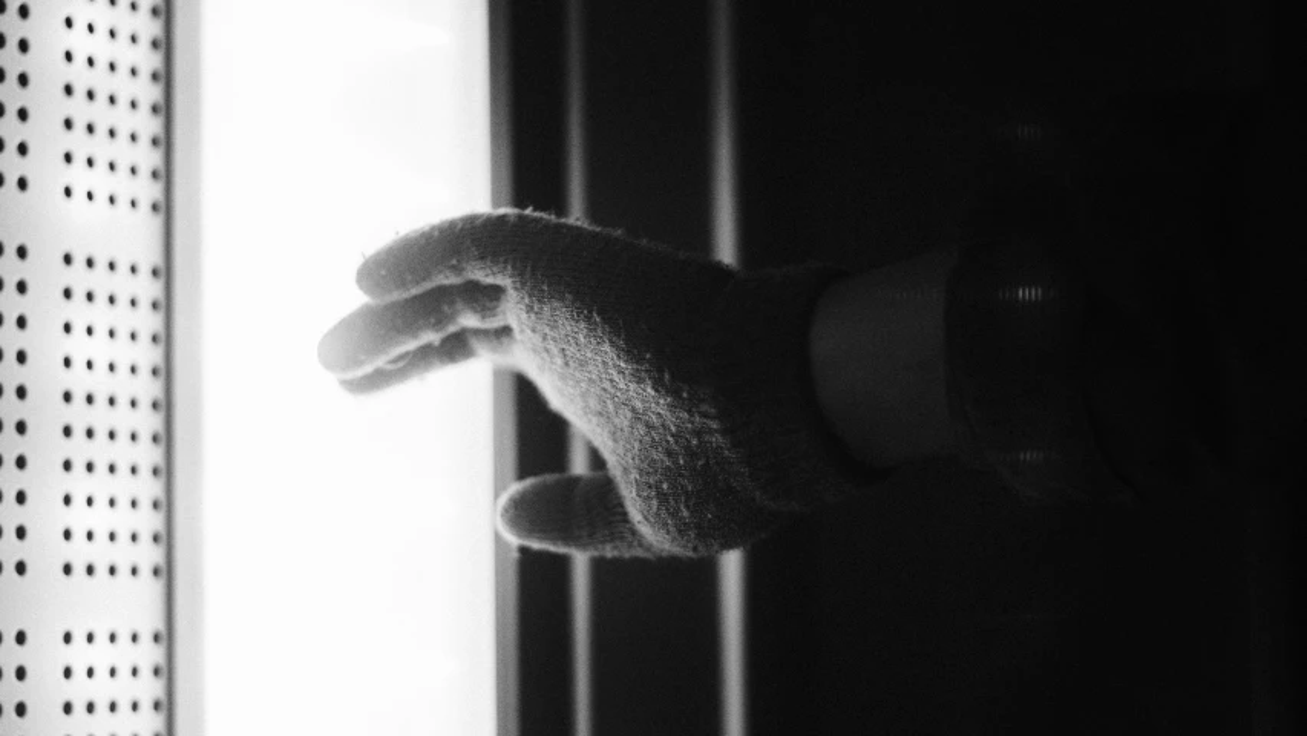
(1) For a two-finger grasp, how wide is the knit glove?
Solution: It measures about 9.8 cm.
